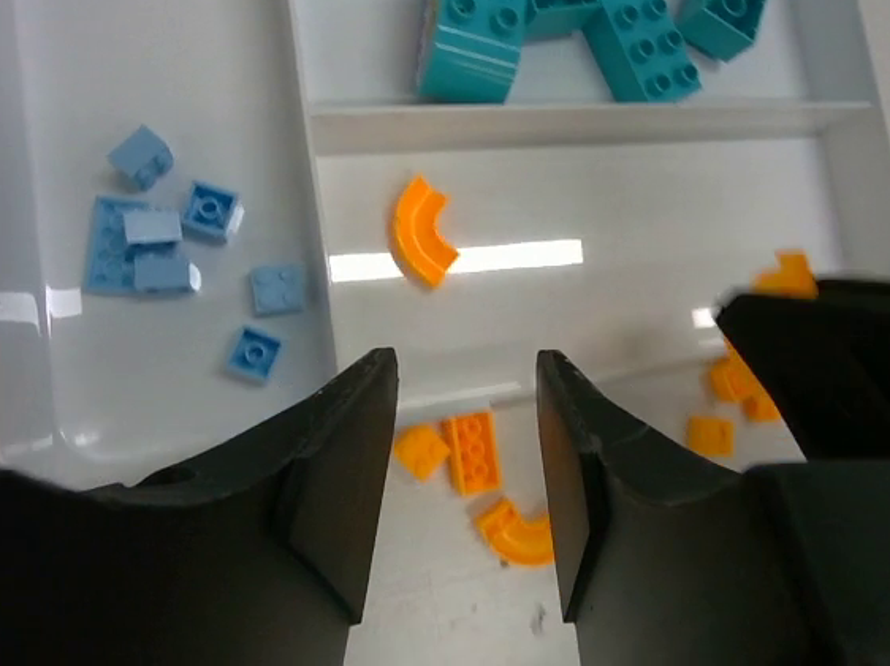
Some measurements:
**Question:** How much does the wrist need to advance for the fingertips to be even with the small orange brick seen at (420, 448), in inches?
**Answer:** 0.7 inches

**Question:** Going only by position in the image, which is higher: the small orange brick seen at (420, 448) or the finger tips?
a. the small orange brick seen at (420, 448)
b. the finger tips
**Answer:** b. the finger tips

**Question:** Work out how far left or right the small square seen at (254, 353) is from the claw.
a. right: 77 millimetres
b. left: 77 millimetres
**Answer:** b. left: 77 millimetres

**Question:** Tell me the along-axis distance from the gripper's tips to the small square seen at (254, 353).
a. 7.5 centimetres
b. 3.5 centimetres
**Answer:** b. 3.5 centimetres

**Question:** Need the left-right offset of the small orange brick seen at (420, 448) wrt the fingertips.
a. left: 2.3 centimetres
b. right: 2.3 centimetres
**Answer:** a. left: 2.3 centimetres

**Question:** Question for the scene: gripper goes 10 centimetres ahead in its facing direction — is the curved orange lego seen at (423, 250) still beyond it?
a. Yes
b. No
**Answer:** b. No

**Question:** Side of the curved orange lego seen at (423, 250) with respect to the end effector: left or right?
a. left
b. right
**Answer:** a. left

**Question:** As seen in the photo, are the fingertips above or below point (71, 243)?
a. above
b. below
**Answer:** b. below

